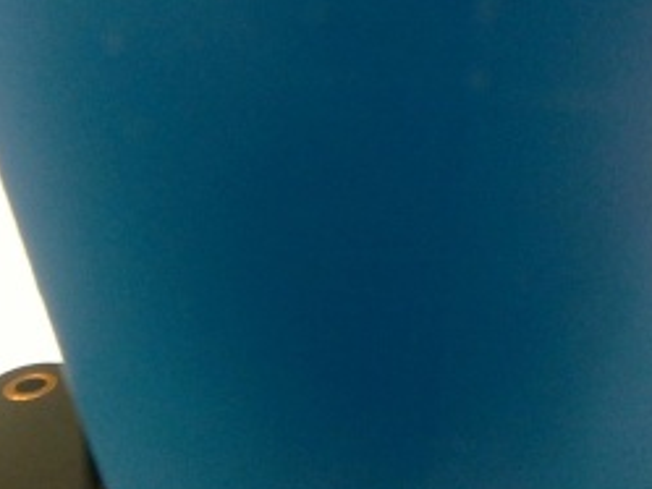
The front-to-back separation from the spot at (35, 445) back to the spot at (1, 247) is eighteen centimetres.
From the camera's viewpoint, the closer of the spot at (30, 304) and the spot at (56, 409) is the spot at (56, 409).
Of the spot at (1, 325) and the spot at (72, 456), the more distant from the viewpoint is the spot at (1, 325).
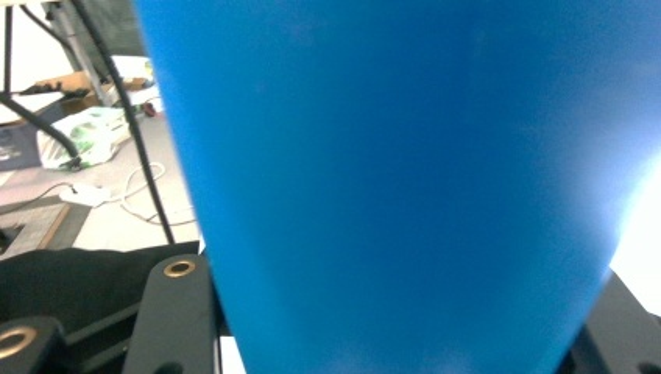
The front-to-back separation from the spot at (621, 338) back to the spot at (19, 63) is two hundred ninety-seven centimetres.
From the camera's viewpoint, the closer of the spot at (22, 178) and the spot at (596, 335) is the spot at (596, 335).
Of the spot at (156, 332) and the spot at (27, 103), the more distant from the viewpoint is the spot at (27, 103).
